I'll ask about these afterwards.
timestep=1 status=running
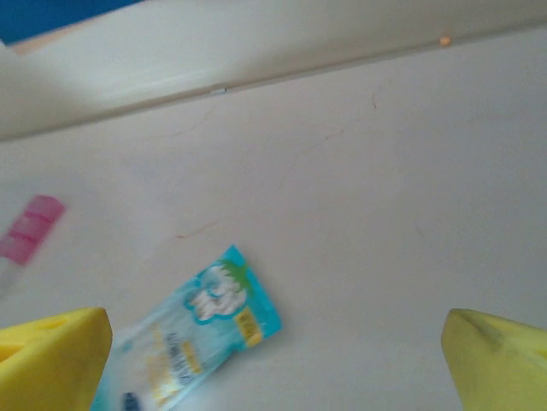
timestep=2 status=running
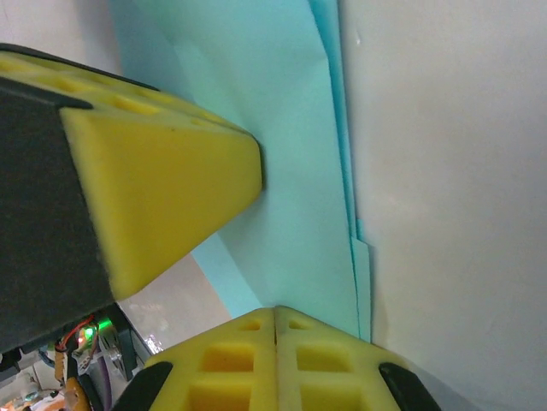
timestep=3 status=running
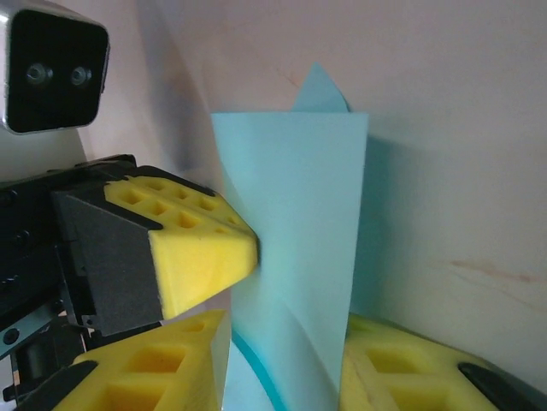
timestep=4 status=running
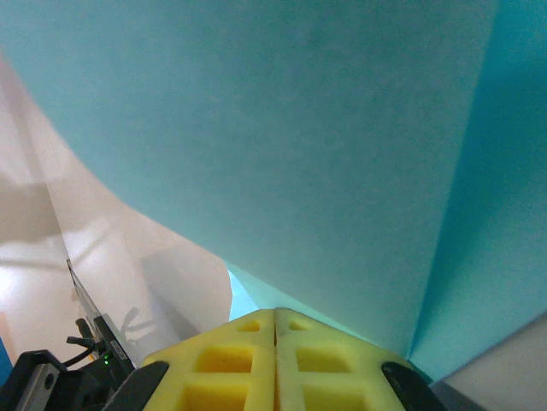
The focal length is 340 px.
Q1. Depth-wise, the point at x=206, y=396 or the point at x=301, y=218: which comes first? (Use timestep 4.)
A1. point at x=206, y=396

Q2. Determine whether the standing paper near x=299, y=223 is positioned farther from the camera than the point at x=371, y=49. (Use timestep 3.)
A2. yes

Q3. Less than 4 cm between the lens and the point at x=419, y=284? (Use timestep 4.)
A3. no

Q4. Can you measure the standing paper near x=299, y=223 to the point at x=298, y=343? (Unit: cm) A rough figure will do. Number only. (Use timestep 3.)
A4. 4

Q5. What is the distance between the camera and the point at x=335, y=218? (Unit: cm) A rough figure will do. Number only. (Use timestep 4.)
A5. 8

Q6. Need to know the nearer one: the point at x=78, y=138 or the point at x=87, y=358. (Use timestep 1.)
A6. point at x=87, y=358

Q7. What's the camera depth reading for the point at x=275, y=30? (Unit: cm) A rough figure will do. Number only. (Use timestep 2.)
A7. 6

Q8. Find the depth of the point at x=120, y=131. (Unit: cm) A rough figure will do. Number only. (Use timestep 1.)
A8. 50

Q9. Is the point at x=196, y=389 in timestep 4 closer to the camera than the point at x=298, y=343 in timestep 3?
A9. yes

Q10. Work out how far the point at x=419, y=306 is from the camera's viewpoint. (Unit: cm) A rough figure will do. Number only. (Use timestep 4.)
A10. 7

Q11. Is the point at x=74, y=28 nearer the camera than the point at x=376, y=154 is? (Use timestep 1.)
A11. no

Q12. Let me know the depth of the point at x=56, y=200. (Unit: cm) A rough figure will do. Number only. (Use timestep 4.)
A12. 49

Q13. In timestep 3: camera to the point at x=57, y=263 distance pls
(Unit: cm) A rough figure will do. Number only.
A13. 13

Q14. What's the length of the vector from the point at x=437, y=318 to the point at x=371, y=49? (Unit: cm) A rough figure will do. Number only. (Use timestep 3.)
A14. 6

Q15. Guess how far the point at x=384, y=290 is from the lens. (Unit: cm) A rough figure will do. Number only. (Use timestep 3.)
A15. 8

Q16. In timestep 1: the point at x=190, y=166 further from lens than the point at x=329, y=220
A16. yes

